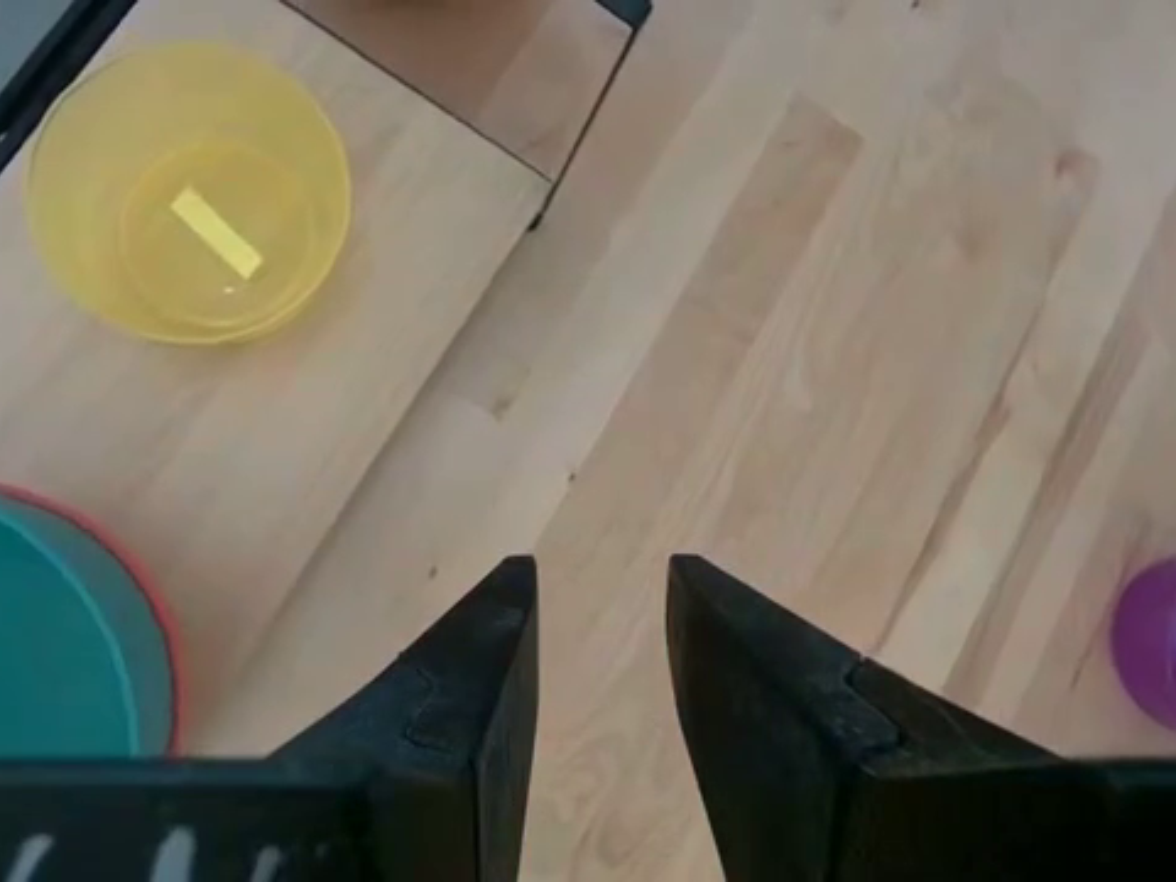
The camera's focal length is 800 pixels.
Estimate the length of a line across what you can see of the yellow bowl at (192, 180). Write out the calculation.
Actual span ≈ 12.2 cm
Edge pixels: (28, 193), (349, 193)
Apparent span = 349 - 28 = 321 px
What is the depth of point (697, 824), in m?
0.401
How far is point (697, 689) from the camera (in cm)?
9.0
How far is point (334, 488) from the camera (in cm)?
34.2
